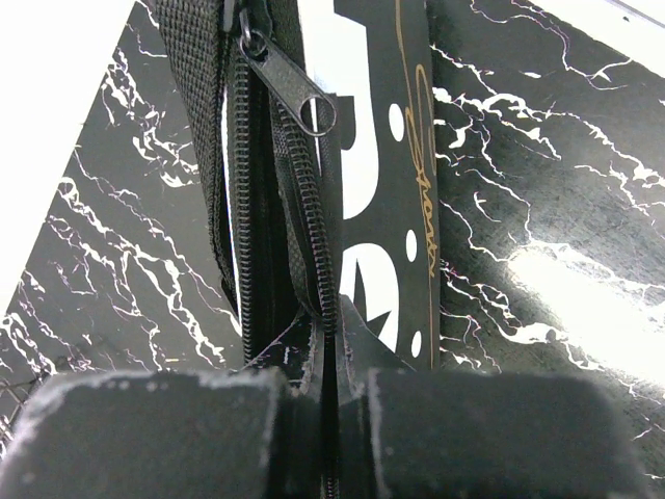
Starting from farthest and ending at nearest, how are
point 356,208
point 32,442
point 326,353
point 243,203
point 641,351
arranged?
point 641,351 → point 356,208 → point 243,203 → point 326,353 → point 32,442

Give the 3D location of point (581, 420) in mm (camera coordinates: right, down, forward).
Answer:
(19, 13, 32)

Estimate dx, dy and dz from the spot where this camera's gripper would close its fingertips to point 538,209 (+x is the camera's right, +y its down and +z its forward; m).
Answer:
(0.143, -0.051, 0.134)

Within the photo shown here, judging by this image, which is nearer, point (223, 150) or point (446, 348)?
point (223, 150)

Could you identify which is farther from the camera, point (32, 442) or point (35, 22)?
point (35, 22)

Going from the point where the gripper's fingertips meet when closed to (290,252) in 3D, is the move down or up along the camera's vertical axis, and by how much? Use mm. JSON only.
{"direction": "up", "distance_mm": 20}

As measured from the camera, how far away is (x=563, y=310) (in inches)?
11.17

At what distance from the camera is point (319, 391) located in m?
0.071

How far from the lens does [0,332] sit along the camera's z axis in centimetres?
53.3

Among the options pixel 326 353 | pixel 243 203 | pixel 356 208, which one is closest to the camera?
pixel 326 353

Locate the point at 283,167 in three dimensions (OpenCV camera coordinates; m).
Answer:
(-0.015, -0.024, 0.112)

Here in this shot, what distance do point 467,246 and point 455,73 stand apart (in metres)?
0.127

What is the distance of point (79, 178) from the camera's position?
450mm

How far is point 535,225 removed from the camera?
0.285m

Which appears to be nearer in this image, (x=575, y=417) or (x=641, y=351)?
(x=575, y=417)

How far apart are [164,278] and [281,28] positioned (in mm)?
359

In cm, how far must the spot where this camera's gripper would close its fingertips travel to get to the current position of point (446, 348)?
19.7

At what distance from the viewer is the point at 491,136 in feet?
0.951

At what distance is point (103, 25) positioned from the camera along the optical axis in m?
0.396

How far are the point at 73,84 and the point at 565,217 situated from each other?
473mm

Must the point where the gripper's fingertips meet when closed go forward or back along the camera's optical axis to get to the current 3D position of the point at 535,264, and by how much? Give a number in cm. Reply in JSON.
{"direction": "forward", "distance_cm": 13.8}

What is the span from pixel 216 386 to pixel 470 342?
11.93 inches

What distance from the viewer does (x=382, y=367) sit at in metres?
0.082

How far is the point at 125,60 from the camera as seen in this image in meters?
0.409

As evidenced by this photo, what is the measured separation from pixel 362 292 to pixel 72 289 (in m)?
0.449

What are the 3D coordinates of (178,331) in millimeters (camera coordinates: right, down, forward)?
(-163, 79, 418)

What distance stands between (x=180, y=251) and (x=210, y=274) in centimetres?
4.3
